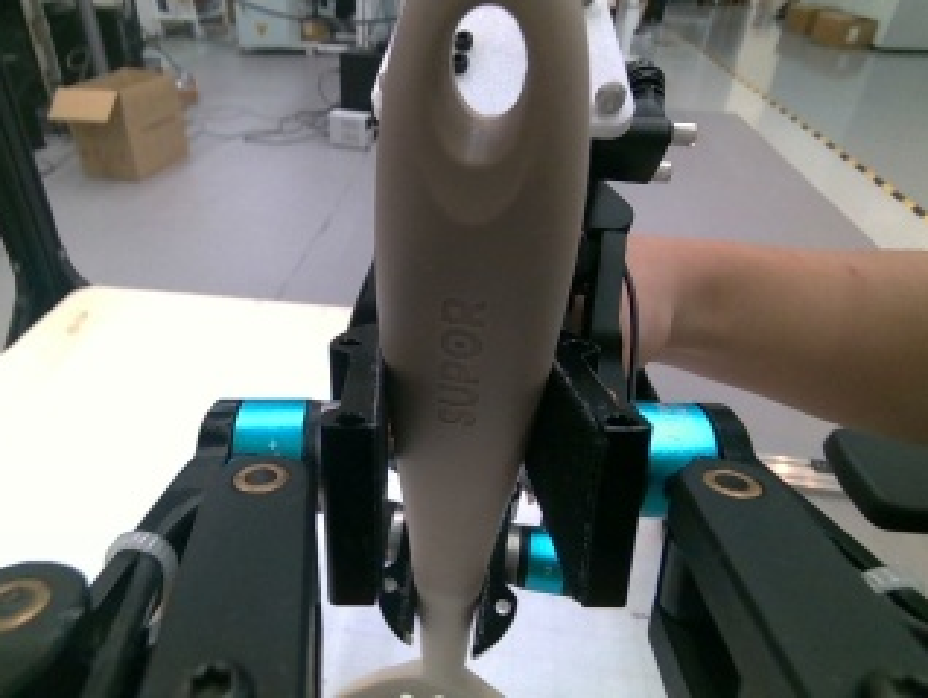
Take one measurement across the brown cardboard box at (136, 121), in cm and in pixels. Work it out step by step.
Physical size: about 46.1 cm
Opposite edges: (76, 141), (179, 108)
Apparent size = sqrt((179 - 76)^2 + (141 - 108)^2) = 108 px
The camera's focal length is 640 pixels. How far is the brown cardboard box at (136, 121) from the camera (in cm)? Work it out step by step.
Depth = focal length * physical size / apparent size = 640 * 46.1 / 108 = 273.2 cm
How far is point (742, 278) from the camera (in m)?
0.270
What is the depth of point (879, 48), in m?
4.410
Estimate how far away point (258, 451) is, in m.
0.084
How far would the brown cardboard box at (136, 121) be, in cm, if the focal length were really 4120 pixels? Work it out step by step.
Depth = focal length * physical size / apparent size = 4120 * 46.1 / 108 = 1758.6 cm
